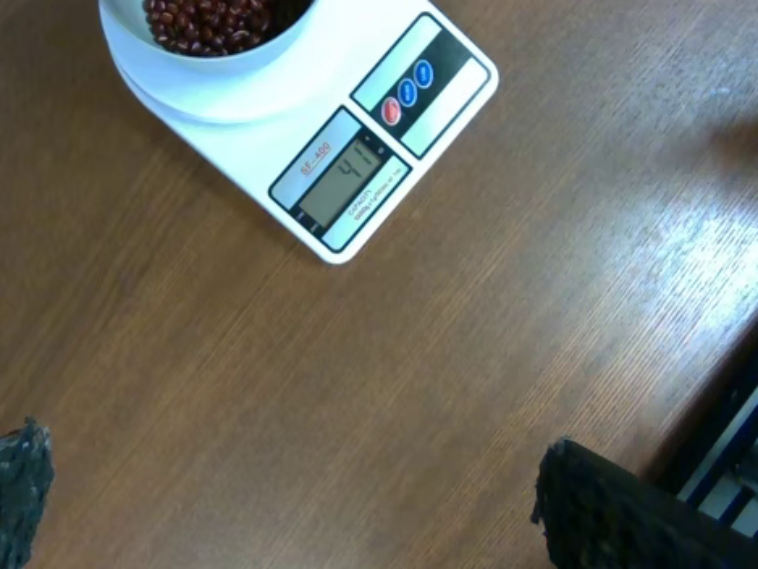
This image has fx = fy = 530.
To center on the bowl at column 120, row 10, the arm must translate left.
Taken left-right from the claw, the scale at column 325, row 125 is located 1.3 centimetres to the right.
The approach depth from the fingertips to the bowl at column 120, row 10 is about 21.5 centimetres.
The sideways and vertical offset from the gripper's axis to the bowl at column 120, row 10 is 8.9 centimetres to the left and 7.8 centimetres up.
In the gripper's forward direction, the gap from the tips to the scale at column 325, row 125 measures 23.9 centimetres.
